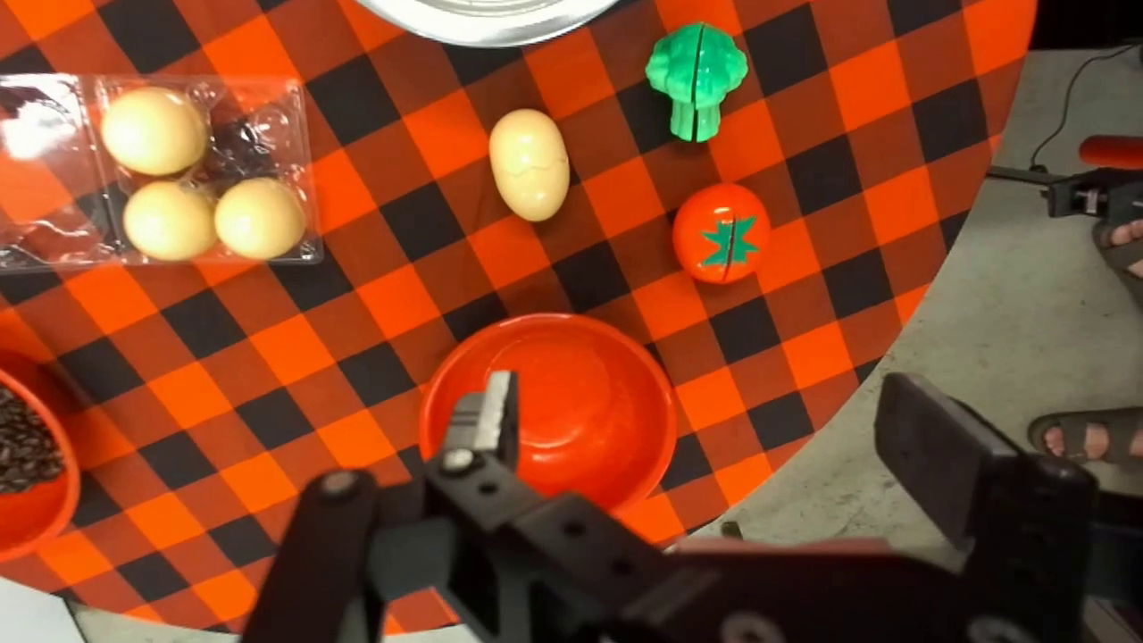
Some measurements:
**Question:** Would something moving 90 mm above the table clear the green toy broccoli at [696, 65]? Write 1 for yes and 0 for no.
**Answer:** 1

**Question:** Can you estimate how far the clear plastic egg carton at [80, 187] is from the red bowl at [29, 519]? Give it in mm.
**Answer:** 243 mm

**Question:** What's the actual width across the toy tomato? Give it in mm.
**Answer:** 56 mm

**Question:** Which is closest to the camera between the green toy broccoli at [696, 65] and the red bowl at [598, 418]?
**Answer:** the green toy broccoli

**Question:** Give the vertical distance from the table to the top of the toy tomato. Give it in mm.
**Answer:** 42 mm

